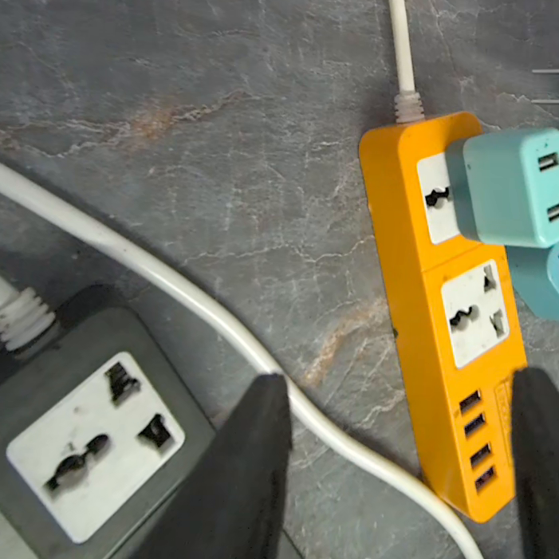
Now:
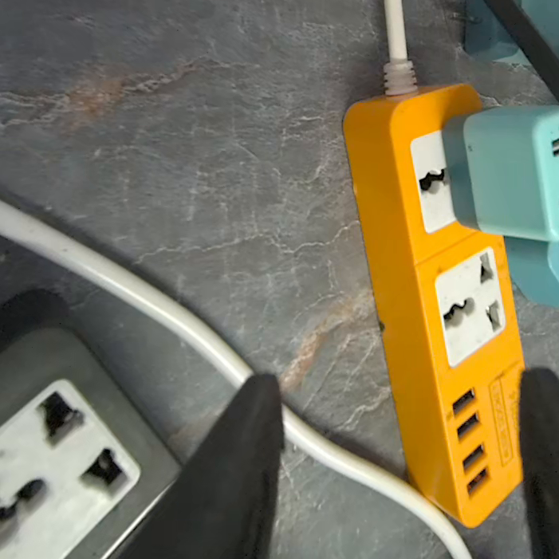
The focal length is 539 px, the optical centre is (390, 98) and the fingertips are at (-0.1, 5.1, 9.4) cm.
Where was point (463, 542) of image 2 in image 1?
[475, 543]
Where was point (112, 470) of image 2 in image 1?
[162, 434]
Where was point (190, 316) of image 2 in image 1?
[227, 313]
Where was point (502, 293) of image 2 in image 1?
[505, 303]
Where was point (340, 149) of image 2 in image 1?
[356, 171]
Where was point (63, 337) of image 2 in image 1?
[126, 317]
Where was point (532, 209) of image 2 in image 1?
[522, 219]
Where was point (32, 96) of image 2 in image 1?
[101, 124]
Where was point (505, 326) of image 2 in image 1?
[508, 334]
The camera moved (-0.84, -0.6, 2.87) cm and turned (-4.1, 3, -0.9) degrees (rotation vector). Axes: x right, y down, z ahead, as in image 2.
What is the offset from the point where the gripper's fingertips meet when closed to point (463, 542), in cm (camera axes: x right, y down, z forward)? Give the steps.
Match in image 1: (475, 543)
Lens distortion: small
With the camera's turn undone = (475, 543) rotated by (4.1, -3, 0.9) degrees = (436, 480)
Parallax in y = 480 − 542 = -62 px
Pixels from centre = 480 − 98 = 382 px
Depth = (focal length × move down − pixels from centre × move ahead) ÷ parallax = (539 × (-0.6) − 382 × 2.87) ÷ (-62) = (-323.4 − 1096.34) ÷ (-62) = -1419.74 ÷ (-62) = 22.9 cm
Right of the camera ≈ 3.1 cm
Down from the camera ≈ 17.7 cm
From the fingertips = (right, down, depth) − fingertips = (3.1, 17.7, 22.9) − (-0.1, 5.1, 9.4) = (3.2, 12.6, 13.5) cm
If I closed now, would that point be between the fingertips? no
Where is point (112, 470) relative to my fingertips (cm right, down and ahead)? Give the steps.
Match in image 1: (162, 434)
Lens distortion: small
With the camera's turn undone = (162, 434) rotated by (4.1, -3, 0.9) degrees = (133, 386)
Parallax in y = 386 − 470 = -84 px
Pixels from centre = 386 − 98 = 288 px
Depth = (focal length × move down − pixels from centre × move ahead) ÷ parallax = (539 × (-0.6) − 288 × 2.87) ÷ (-84) = (-323.4 − 826.56) ÷ (-84) = -1149.96 ÷ (-84) = 13.7 cm
Right of the camera ≈ -7.1 cm
Down from the camera ≈ 8.9 cm
From the fingertips = (right, down, depth) − fingertips = (-7.1, 8.9, 13.7) − (-0.1, 5.1, 9.4) = (-7.0, 3.8, 4.3) cm
If I closed now, would that point be between the fingertips? no
